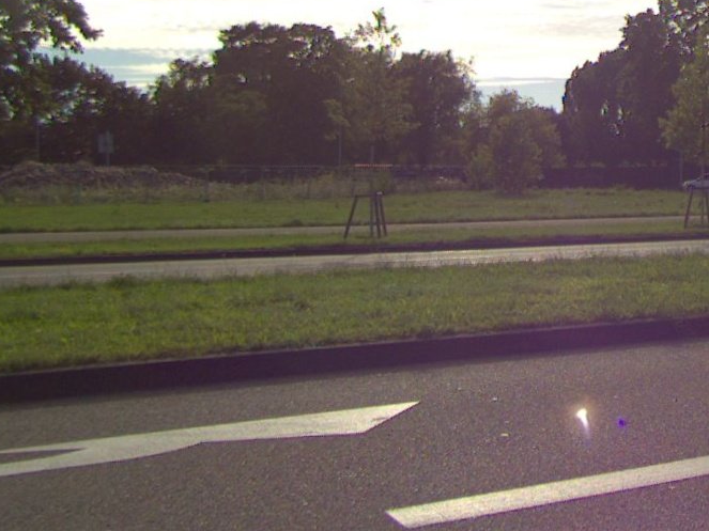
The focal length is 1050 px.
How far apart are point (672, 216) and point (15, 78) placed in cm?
1794

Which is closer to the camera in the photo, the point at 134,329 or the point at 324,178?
the point at 134,329

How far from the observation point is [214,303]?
8.96 metres

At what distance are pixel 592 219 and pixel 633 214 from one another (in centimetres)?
309

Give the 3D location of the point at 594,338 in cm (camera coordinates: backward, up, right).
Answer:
(-817, -56, 188)

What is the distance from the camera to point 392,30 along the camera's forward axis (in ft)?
76.7

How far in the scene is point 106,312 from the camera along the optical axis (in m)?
8.61

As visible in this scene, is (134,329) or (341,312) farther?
(341,312)

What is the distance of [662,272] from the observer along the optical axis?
35.0ft

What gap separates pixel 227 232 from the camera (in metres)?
24.4

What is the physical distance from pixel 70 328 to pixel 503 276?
13.6 ft

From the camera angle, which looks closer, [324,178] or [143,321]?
[143,321]

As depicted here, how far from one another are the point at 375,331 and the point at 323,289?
2.11 metres

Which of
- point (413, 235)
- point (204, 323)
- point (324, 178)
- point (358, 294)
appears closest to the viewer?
point (204, 323)

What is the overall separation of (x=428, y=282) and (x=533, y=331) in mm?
1900

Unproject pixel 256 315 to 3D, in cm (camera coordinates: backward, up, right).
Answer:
(-838, -36, -70)

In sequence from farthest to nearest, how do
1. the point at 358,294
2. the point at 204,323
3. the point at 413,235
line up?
the point at 413,235
the point at 358,294
the point at 204,323

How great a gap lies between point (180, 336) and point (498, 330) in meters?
2.28

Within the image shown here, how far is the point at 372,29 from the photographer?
2359 centimetres

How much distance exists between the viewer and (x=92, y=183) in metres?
61.6

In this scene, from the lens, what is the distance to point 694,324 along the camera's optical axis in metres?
8.59

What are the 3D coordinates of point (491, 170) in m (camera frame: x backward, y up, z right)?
(-68.55, 5.93, 8.98)

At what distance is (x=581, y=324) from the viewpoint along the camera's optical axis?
26.9 feet
